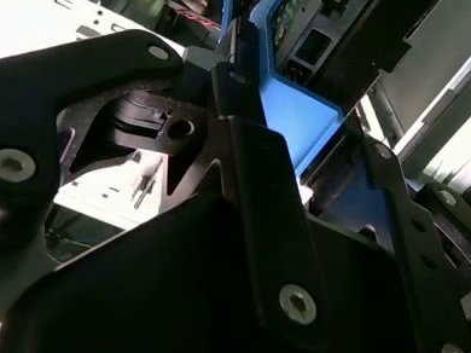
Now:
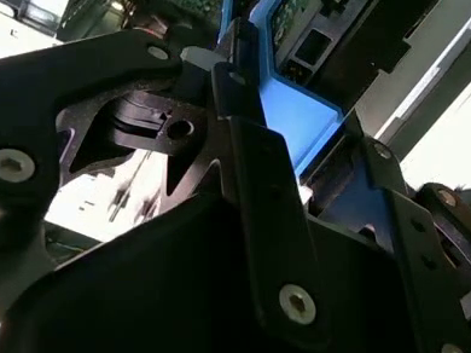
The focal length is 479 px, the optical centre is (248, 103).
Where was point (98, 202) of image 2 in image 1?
[123, 188]
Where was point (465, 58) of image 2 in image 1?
out of view
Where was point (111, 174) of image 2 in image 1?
[137, 159]
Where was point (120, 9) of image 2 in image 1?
out of view
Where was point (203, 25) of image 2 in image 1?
hidden
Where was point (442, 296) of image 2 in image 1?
on the gripper
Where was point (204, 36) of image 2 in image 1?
hidden
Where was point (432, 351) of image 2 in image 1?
on the gripper
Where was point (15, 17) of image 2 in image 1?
out of view
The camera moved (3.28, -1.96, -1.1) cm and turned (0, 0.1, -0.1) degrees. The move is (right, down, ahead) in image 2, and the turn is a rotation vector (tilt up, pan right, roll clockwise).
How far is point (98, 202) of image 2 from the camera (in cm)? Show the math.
Same point in image 1: (123, 188)
Lens distortion: small
Corrected for the turn = (123, 188) rotated by (0, -0.1, 0.1) degrees = (122, 188)
Parallax in x = 122 - 98 = 24 px
Pixels from centre = 122 - 248 = -126 px
Depth = (focal length · move right - pixels from centre · move ahead) / parallax = (479 · 3.28 - (-126) · (-1.1)) / 24 = (1571.12 - 138.6) / 24 = 1432.52 / 24 = 59.7 cm
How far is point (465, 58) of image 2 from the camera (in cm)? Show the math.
Same point in image 1: out of view, so can't triangulate
Depth ≈ 31.0 cm
